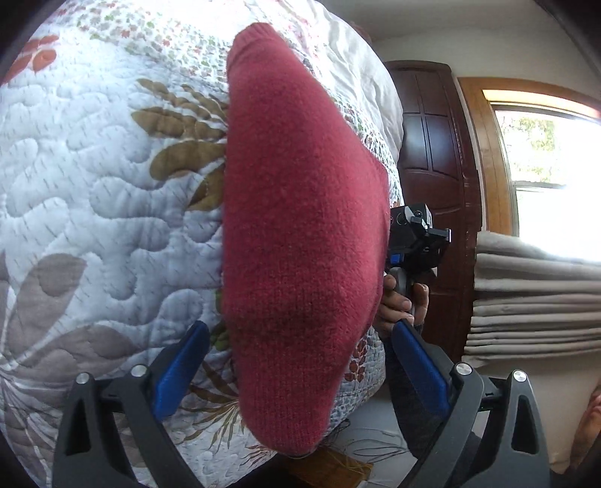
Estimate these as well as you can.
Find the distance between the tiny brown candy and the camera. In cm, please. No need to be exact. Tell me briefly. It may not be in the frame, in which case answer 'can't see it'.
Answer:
can't see it
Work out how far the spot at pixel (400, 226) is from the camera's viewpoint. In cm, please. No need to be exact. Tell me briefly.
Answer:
Estimated at 27 cm.
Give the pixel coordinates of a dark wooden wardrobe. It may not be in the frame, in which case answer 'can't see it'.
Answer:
(432, 150)
